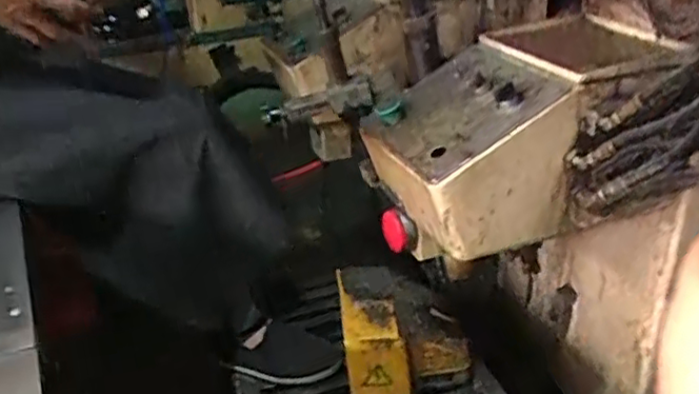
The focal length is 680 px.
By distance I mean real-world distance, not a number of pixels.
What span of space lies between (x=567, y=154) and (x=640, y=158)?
115 mm

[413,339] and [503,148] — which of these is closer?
[503,148]

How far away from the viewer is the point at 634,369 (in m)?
1.167

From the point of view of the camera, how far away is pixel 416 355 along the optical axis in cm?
117.8

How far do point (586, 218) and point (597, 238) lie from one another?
0.817 ft

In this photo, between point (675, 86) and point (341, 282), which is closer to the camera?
point (675, 86)

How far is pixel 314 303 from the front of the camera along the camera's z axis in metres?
1.474

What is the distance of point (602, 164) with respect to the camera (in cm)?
81.8

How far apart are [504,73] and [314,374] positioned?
26.15 inches

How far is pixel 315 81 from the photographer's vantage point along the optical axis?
139.8 centimetres

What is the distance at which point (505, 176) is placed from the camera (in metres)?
0.848

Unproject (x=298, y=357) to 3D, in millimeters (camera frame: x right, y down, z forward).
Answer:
(-97, 305, 1289)

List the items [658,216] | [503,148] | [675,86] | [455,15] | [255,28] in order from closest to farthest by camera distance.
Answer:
[675,86] < [503,148] < [658,216] < [455,15] < [255,28]

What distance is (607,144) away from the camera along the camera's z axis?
80.0 cm

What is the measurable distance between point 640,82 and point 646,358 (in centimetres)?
51.3

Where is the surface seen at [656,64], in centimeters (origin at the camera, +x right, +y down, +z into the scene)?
(39.5, -17.0, 87.4)

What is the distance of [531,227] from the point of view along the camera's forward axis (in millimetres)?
907

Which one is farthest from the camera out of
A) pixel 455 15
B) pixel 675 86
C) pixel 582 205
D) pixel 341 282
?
pixel 455 15

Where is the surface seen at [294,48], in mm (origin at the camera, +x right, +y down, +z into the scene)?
(-109, -293, 1342)

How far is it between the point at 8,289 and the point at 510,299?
0.982 meters

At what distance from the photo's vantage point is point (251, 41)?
83.26 inches

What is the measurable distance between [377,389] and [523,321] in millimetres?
412

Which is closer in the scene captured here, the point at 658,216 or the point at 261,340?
the point at 658,216
